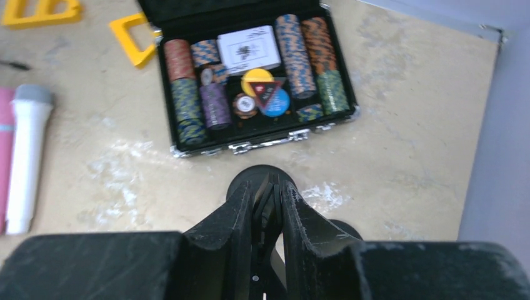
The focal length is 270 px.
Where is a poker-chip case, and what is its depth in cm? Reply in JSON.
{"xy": [190, 20], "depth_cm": 44.3}
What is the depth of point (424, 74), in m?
0.478
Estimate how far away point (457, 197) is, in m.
0.447
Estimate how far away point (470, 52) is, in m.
0.485
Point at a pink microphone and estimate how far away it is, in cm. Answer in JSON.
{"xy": [10, 126], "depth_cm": 42.7}
